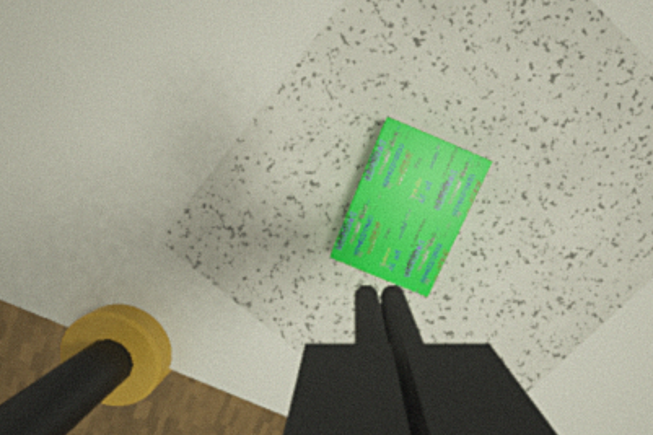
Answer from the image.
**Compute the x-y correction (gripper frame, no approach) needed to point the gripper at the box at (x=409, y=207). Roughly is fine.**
35 mm to the right and 17 mm up in the gripper frame.

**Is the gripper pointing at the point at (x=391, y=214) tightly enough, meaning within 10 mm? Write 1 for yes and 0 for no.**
0

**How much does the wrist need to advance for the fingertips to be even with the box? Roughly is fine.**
I'd say 160 mm.

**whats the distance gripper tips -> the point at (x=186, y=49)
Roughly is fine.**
279 mm from the fingertips.

